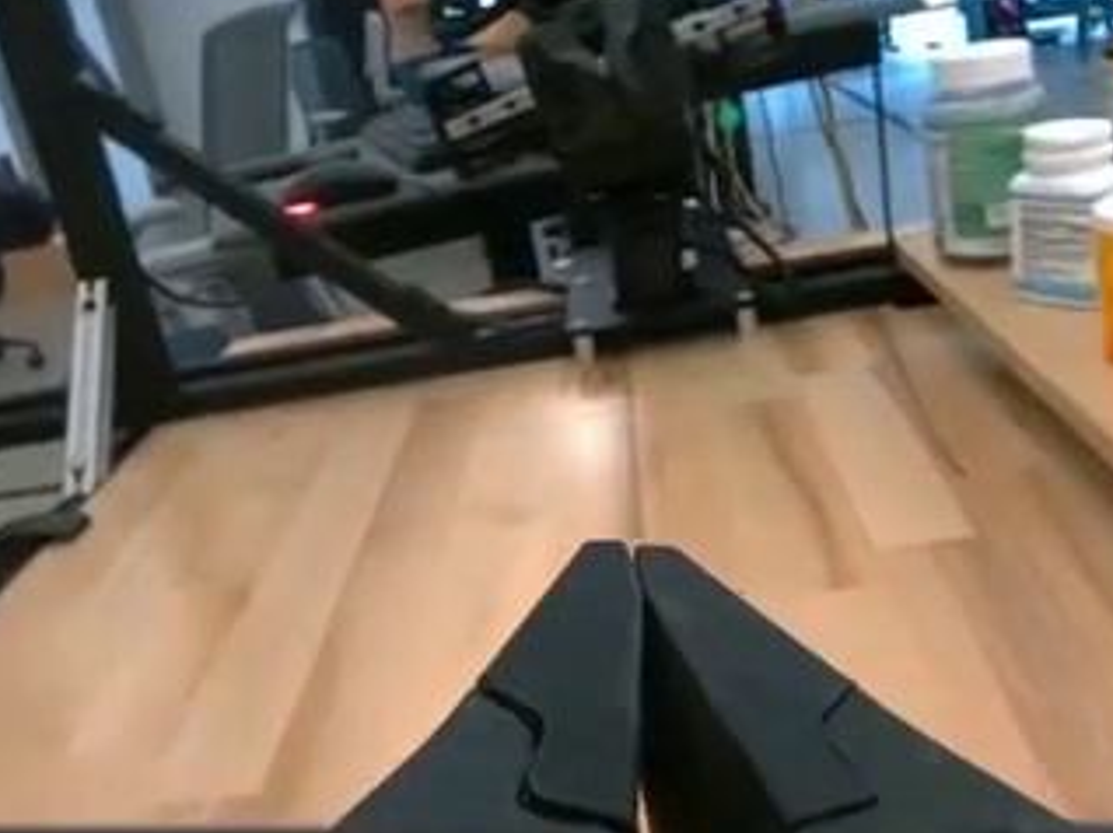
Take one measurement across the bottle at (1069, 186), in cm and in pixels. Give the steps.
Real span ≈ 8.9 cm
Opposite edges: (1040, 303), (1086, 120)
Span in the image = √((1086 − 1040)² + (303 − 120)²) = 189 px
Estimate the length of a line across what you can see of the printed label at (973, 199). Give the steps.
Real span ≈ 7.0 cm
Opposite edges: (973, 127), (973, 257)
Span in the image = 257 − 127 = 130 px
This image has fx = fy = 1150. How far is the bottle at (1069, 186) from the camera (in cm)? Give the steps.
Distance from the camera = focal length × real span / span in the image = 1150 × 8.9 / 189 = 54.2 cm
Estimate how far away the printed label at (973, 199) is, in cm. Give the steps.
Distance from the camera = focal length × real span / span in the image = 1150 × 7.0 / 130 = 61.9 cm
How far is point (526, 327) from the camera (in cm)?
77.7
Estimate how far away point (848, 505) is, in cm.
50.7
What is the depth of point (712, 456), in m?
0.579
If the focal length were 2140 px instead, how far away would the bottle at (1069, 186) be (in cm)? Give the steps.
Distance from the camera = focal length × real span / span in the image = 2140 × 8.9 / 189 = 100.8 cm
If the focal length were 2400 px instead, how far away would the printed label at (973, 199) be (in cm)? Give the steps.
Distance from the camera = focal length × real span / span in the image = 2400 × 7.0 / 130 = 129.2 cm
